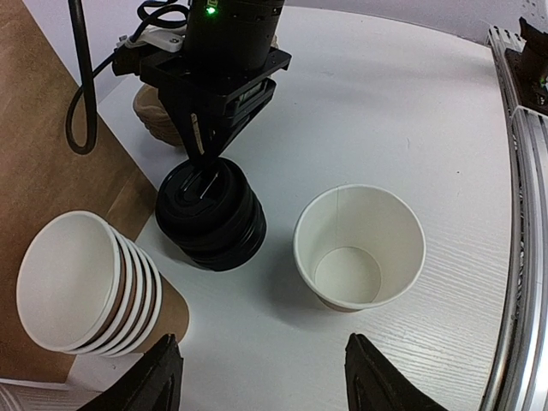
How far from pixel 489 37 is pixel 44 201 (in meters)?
0.82

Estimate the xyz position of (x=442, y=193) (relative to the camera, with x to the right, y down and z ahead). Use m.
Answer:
(0.196, -0.007, 0.284)

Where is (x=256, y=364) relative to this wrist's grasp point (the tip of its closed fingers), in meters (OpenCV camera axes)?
(-0.008, 0.089, 0.133)

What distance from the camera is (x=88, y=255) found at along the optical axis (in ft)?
0.47

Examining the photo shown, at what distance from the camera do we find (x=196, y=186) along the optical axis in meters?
0.24

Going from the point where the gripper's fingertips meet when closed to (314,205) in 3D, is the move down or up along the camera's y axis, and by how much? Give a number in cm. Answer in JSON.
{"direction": "up", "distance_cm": 5.0}

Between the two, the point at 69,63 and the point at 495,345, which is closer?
the point at 495,345

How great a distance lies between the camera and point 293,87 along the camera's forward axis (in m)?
0.41

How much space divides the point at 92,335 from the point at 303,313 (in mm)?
177

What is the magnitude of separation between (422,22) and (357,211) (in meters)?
0.60

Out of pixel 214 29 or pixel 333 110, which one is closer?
pixel 214 29

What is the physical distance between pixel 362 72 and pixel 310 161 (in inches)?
8.07

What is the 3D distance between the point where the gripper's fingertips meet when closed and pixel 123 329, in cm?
9.8

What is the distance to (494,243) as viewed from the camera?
0.795 ft

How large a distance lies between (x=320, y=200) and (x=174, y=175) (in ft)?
0.44

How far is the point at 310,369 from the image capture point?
0.712 ft

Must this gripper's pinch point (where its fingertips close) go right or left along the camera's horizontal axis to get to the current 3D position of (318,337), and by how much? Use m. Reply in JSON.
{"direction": "right", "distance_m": 0.046}

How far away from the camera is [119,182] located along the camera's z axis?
0.27 m

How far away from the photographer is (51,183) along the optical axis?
0.19 meters

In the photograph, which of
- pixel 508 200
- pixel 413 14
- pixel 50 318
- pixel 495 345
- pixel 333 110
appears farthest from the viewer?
pixel 413 14

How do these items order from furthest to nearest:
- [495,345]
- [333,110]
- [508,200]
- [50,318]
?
[333,110] > [508,200] > [495,345] > [50,318]

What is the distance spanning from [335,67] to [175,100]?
332 mm

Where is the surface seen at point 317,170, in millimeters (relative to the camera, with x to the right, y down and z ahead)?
(58, -34, 326)

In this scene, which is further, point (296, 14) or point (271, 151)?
point (296, 14)

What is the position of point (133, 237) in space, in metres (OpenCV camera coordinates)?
(-0.152, 0.042, 0.309)

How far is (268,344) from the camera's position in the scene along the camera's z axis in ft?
0.77

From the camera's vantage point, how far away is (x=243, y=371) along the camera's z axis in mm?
224
